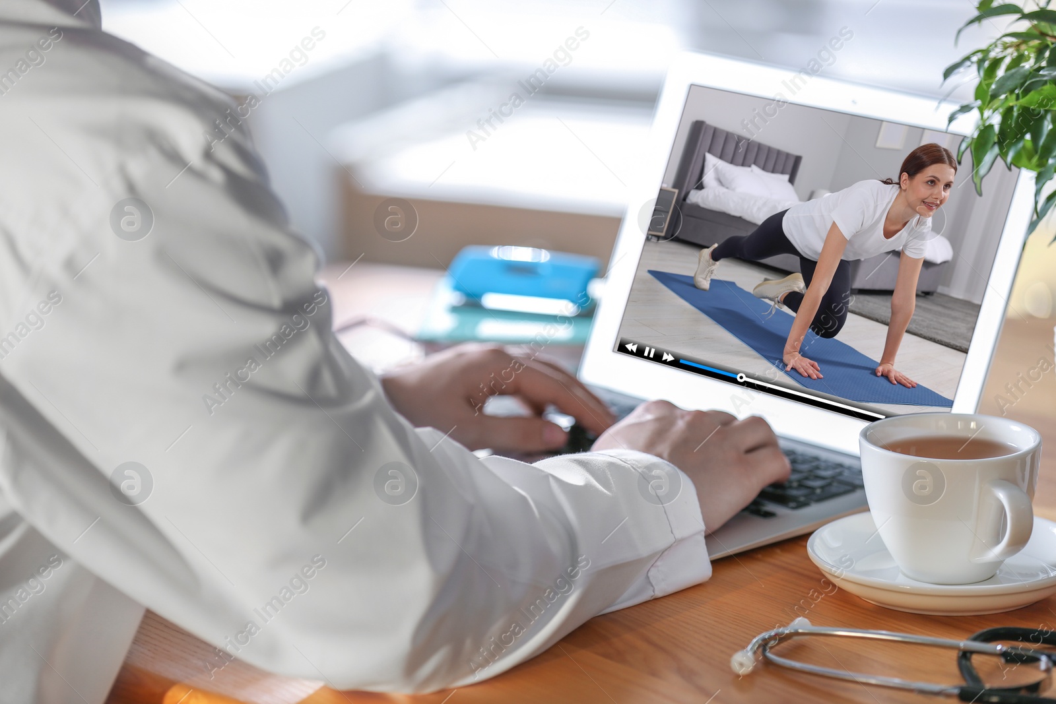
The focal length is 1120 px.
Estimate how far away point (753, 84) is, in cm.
72.5
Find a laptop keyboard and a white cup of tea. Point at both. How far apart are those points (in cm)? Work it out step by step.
Laptop keyboard: at (785, 495), depth ≈ 65.7 cm
White cup of tea: at (950, 491), depth ≈ 52.1 cm
Offset in the image plane ≈ 5.0 cm
Depth offset = 65.7 − 52.1 = 13.6 cm
Total distance = √(offset in the image plane² + depth offset²) = √(5.0² + 13.6²) = 14.5 cm
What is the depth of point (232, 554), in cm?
46.1
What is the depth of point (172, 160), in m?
0.461
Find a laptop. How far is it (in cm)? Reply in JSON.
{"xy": [728, 315], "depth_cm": 69.0}
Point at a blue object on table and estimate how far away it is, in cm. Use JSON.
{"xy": [523, 272], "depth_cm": 115.7}
